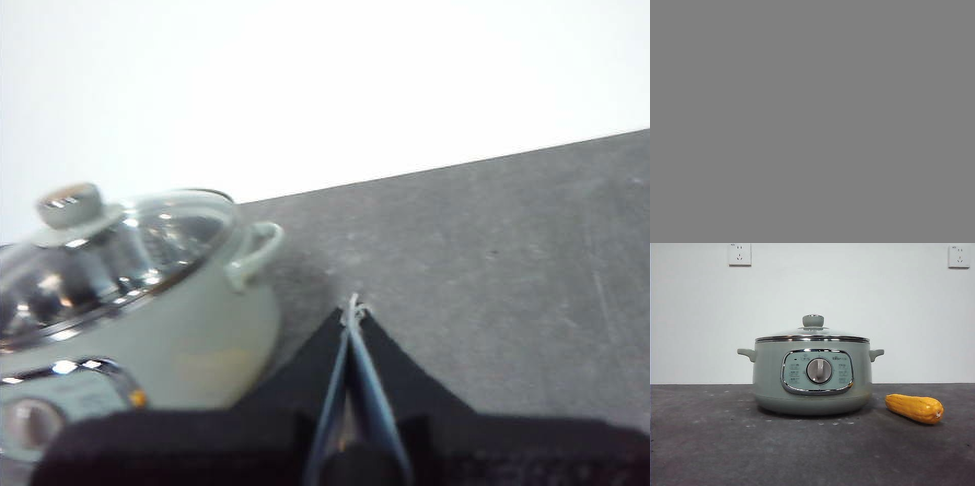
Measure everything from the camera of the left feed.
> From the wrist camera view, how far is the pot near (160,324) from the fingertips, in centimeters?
The pot near (160,324) is 24.1 cm away.
